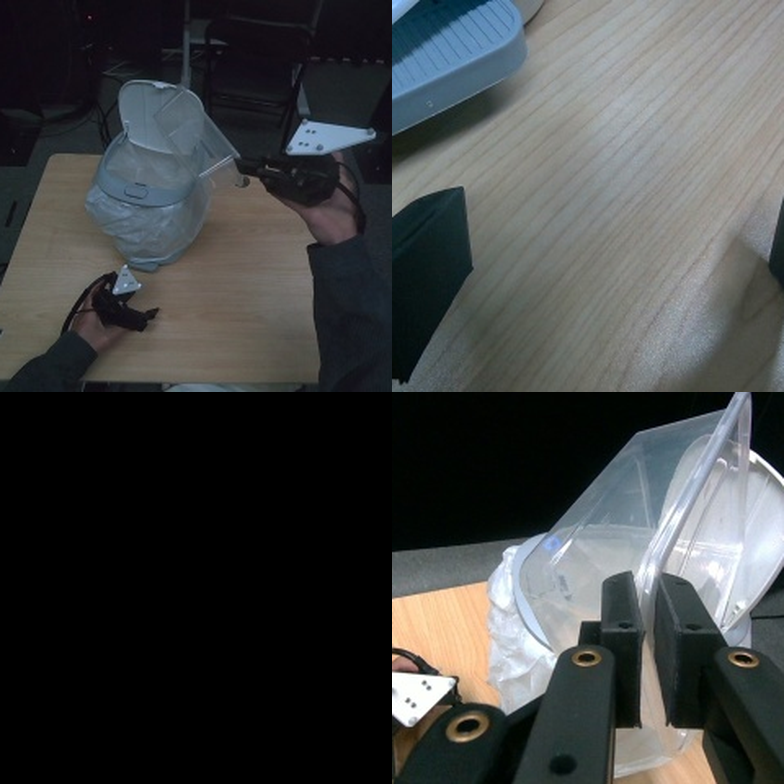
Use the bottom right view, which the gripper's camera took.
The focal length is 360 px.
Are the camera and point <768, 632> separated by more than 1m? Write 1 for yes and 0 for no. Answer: 1
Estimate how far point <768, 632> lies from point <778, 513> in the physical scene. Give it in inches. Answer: 60.9
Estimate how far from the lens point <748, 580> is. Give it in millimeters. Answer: 264
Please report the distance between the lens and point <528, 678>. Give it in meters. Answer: 0.276
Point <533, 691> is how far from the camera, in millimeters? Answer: 274
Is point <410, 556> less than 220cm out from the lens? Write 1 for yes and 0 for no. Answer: 1
